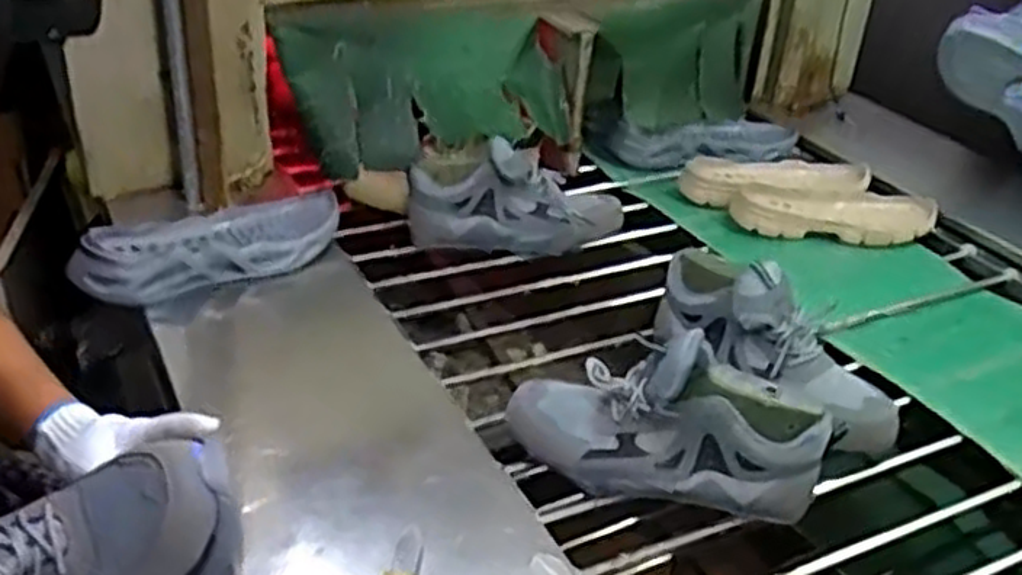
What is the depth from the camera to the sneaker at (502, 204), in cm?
127.2
